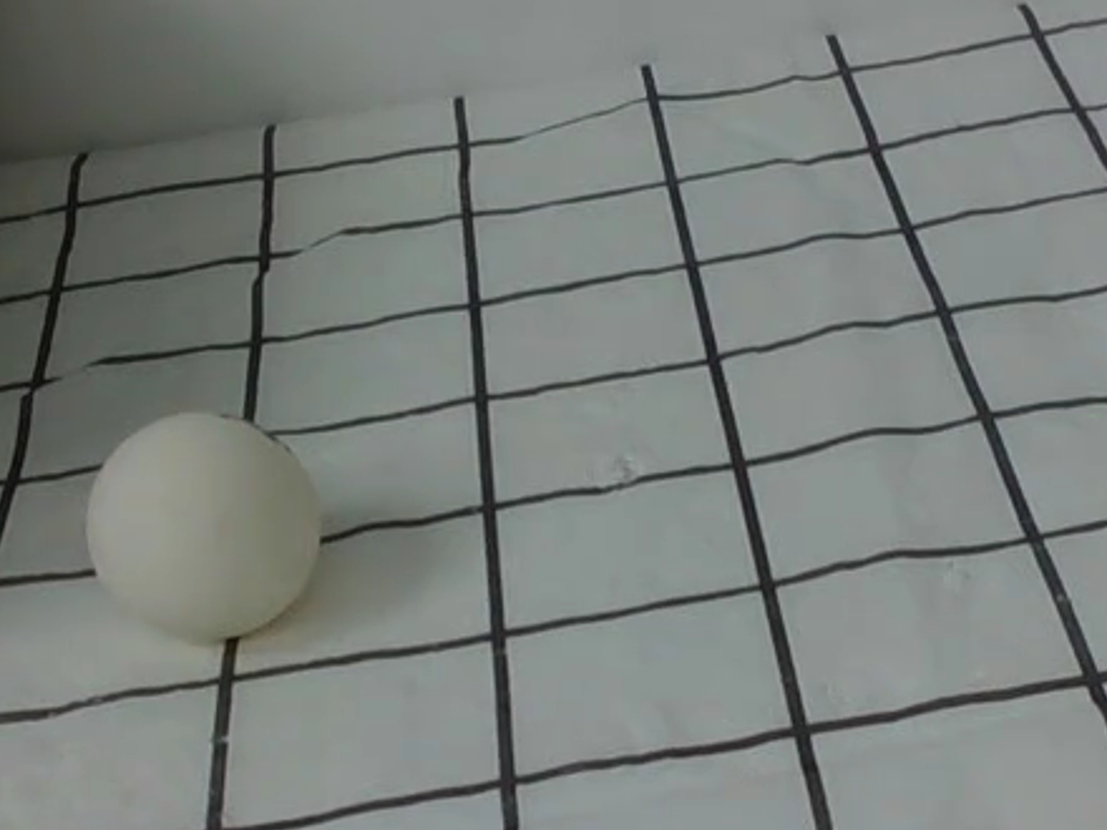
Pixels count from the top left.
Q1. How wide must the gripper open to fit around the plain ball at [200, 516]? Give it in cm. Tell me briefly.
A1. The plain ball at [200, 516]: about 4.1 centimetres.

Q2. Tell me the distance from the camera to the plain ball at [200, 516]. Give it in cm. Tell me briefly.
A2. It's 39.5 centimetres away.

